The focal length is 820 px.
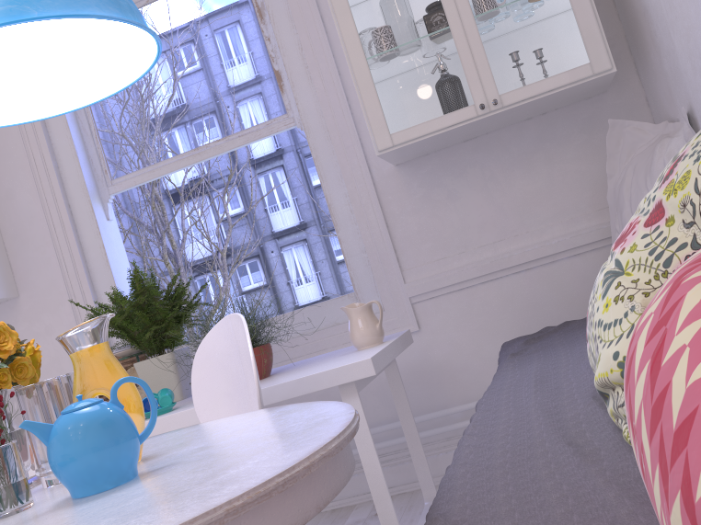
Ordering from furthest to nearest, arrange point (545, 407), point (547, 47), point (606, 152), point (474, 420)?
point (606, 152), point (547, 47), point (474, 420), point (545, 407)

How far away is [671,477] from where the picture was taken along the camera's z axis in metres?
0.57

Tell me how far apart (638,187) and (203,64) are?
190 cm

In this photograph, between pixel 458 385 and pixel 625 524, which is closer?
pixel 625 524

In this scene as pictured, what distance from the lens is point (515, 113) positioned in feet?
9.51

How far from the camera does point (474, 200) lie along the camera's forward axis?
10.4 feet

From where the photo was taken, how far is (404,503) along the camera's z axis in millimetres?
3044

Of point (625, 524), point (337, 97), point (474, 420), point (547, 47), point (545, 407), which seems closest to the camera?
point (625, 524)

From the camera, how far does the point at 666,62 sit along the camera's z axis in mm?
2538

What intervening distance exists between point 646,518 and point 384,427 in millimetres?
2372

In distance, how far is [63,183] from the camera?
359cm

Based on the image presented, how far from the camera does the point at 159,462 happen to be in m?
1.33

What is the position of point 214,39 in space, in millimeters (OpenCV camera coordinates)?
(-592, -975, 3538)

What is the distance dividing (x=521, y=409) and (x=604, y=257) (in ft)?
5.22

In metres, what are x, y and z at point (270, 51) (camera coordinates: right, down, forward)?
(-0.34, -0.90, 3.48)

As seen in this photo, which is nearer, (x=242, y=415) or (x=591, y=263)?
(x=242, y=415)

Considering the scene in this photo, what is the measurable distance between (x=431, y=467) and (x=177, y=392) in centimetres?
106

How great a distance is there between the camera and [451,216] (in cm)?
319

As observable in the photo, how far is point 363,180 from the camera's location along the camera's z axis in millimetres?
3256

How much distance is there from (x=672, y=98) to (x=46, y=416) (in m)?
2.10

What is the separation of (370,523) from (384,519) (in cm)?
66

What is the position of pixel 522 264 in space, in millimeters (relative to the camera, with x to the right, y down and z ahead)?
(647, 7, 3127)

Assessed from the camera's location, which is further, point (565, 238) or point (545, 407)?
point (565, 238)
